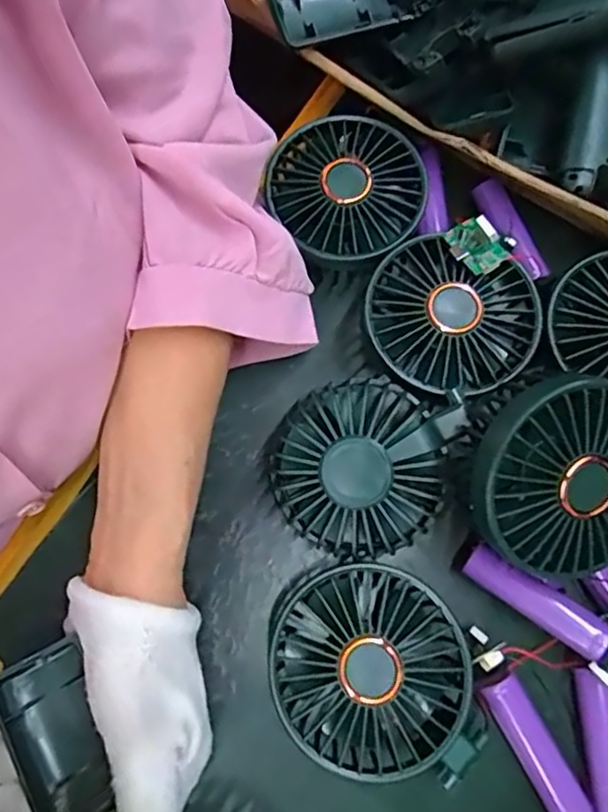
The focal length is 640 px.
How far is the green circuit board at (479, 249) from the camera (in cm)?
32.1
